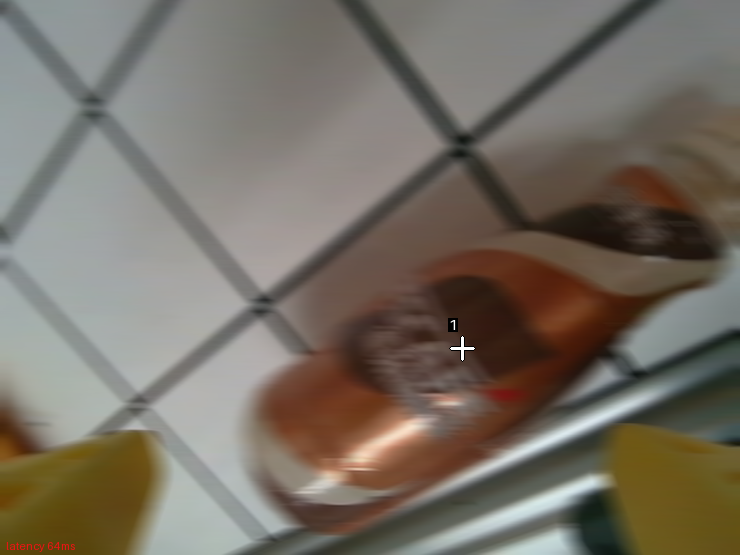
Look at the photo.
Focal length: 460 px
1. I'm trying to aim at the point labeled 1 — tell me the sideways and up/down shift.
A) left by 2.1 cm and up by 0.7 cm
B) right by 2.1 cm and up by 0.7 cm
B
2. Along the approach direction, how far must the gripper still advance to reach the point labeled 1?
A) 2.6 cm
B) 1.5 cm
A
